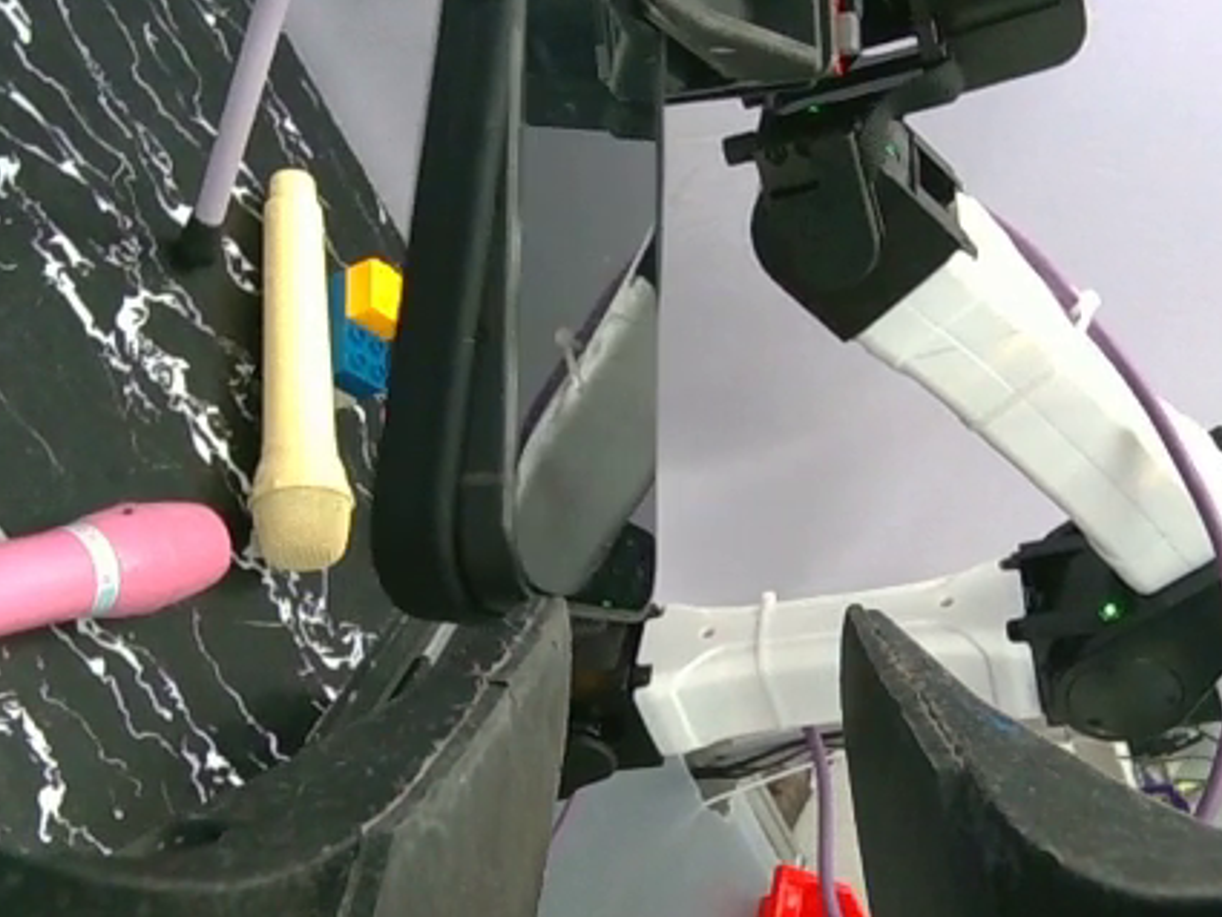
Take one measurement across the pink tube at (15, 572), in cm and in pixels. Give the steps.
True span ≈ 3.2 cm
Endpoints: (9, 541), (27, 628)
Span in the image = √((27 - 9)² + (628 - 541)²) = 89 px
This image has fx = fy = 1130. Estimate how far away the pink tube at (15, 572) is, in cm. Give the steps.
Depth = focal length · true span / span in the image = 1130 · 3.2 / 89 = 40.6 cm
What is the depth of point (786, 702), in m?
0.556
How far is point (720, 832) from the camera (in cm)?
95.9
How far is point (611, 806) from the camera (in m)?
0.804
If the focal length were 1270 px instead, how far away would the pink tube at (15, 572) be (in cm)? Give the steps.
Depth = focal length · true span / span in the image = 1270 · 3.2 / 89 = 45.7 cm
